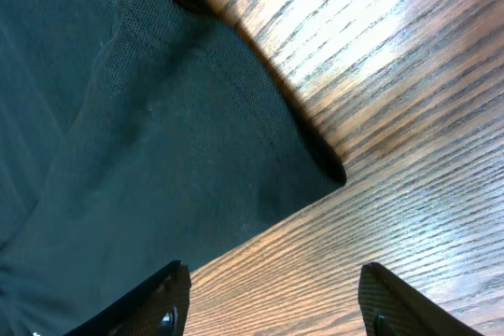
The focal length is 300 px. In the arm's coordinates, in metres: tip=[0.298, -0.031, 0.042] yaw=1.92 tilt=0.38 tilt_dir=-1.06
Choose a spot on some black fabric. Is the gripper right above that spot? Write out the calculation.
Black fabric: pixel (148, 158)
Going straight down, the gripper lands at: (315, 195)
Error right in the image: about -0.094 m
Error up in the image: about 0.001 m
Image right, in the arm's axes = (cos(yaw), sin(yaw)) = (cos(1.92), sin(1.92)) = (-0.342, 0.940)
Image up, in the arm's axes = (-sin(yaw), cos(yaw)) = (-0.940, -0.342)
Move = error right * image right + error up * image up = -0.094 * (-0.342, 0.940) + 0.001 * (-0.940, -0.342) = (0.031, -0.089) m
New position = tip + move = (0.298, -0.031) + (0.031, -0.089) = (0.329, -0.120) m
Distance to move = sqrt(0.031^2 + (-0.089)^2) = 0.094 m
Lined up (within 0.02 m)? 0.094 >= 0.02, so no
